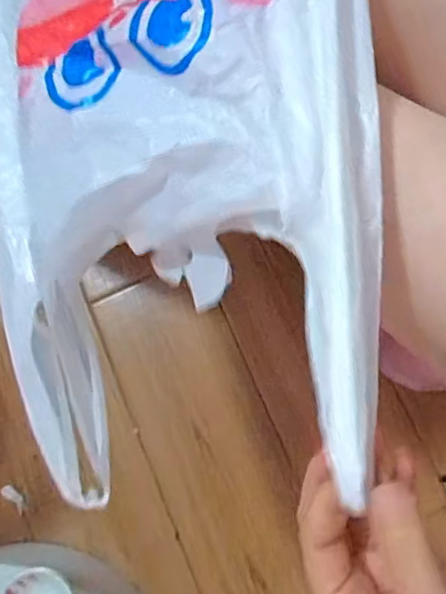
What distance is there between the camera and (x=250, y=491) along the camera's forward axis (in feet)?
2.249

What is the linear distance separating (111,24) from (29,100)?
2.80 inches

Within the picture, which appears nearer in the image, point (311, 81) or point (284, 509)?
point (311, 81)

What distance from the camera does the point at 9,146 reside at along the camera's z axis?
0.381 meters

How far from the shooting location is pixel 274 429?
70.9 cm

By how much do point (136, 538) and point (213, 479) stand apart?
4.08 inches

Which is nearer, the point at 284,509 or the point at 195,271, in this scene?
the point at 195,271

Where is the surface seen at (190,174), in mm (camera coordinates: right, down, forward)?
(-17, -67, 303)

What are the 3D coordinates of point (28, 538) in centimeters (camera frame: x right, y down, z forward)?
(-21.5, 27.0, 70.2)

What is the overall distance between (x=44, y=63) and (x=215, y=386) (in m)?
0.463

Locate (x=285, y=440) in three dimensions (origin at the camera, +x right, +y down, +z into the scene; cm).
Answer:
(7.8, 17.2, 70.4)

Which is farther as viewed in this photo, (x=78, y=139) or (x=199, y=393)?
(x=199, y=393)

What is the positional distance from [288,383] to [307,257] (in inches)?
19.07

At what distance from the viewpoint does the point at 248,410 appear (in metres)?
0.719

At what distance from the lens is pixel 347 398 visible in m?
0.248

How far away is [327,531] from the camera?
24.9 centimetres

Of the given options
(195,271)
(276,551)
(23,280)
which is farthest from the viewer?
(276,551)

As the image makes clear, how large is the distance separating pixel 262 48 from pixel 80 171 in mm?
122

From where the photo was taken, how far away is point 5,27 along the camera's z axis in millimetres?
397

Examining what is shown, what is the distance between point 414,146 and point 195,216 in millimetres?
127

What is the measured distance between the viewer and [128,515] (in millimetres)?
690

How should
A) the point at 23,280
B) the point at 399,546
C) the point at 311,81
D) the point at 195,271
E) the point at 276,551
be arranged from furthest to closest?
the point at 276,551 > the point at 23,280 > the point at 195,271 > the point at 311,81 > the point at 399,546

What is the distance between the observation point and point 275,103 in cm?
27.0
